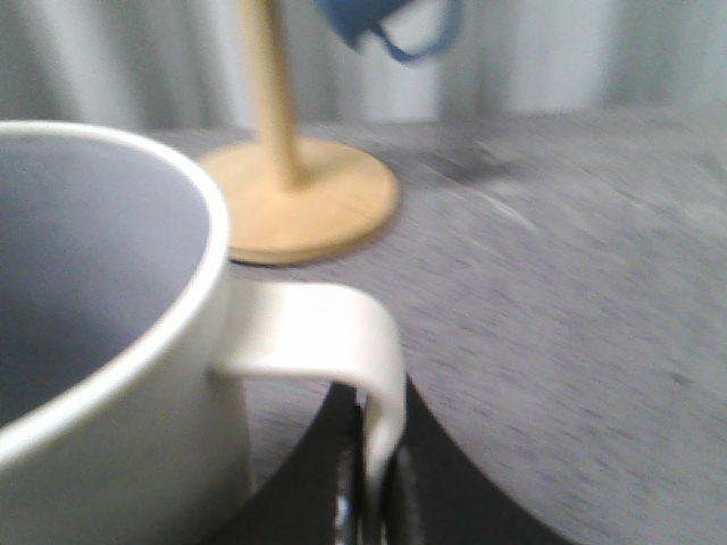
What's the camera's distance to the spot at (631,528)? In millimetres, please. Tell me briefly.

Relative to the camera, the spot at (631,528) sits at a depth of 166 millimetres.

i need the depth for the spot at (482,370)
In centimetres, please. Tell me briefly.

Seen from the camera, the spot at (482,370) lies at a depth of 22.1 centimetres.

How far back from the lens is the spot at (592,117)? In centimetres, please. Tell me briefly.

From the lens, the spot at (592,117) is about 44.1 centimetres away.

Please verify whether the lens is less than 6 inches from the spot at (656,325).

no

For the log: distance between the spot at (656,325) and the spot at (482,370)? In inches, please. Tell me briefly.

Measured point to point, the spot at (656,325) and the spot at (482,370) are 3.2 inches apart.

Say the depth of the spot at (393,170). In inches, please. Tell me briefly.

In camera coordinates, the spot at (393,170) has a depth of 14.8 inches.

